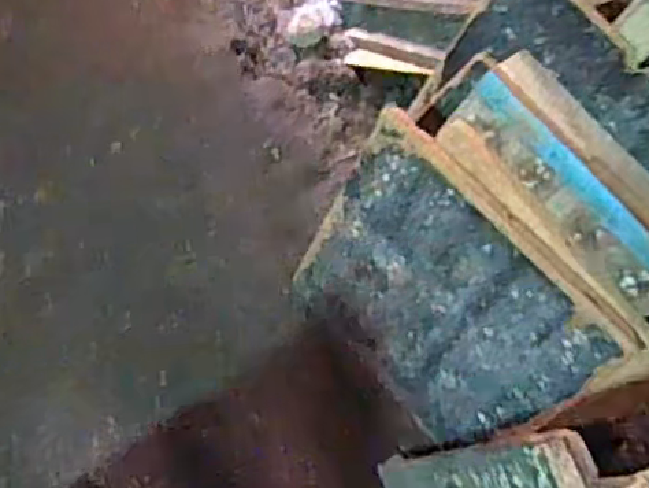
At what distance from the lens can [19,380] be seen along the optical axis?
141.5 centimetres

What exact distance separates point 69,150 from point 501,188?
2.636 feet

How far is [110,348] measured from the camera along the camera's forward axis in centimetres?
141.9

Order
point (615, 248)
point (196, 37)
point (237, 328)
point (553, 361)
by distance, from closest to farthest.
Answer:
1. point (615, 248)
2. point (553, 361)
3. point (237, 328)
4. point (196, 37)

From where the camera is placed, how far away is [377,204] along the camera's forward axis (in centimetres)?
117.1

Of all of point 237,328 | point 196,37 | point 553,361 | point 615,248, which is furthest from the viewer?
point 196,37

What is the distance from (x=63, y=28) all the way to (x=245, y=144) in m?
0.451

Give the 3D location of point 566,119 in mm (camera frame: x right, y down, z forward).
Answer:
(273, -141, 970)

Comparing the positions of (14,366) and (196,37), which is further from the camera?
(196,37)

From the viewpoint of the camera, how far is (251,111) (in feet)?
4.916

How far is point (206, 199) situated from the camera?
56.26 inches

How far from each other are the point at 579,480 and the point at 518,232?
1.572 ft

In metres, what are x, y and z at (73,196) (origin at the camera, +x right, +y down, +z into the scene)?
(-0.429, -0.082, 1.461)

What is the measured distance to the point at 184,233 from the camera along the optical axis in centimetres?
143.1

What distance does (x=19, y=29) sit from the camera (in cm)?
159.9

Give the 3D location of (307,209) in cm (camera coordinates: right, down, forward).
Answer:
(-2.8, -5.9, 141.8)

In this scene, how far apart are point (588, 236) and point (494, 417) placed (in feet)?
1.099

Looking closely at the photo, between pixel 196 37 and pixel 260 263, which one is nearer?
pixel 260 263

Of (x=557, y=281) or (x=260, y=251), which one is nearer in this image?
(x=557, y=281)

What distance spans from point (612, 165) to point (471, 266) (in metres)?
0.231

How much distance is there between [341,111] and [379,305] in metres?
0.394

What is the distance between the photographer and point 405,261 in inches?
47.01

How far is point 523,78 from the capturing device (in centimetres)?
96.1
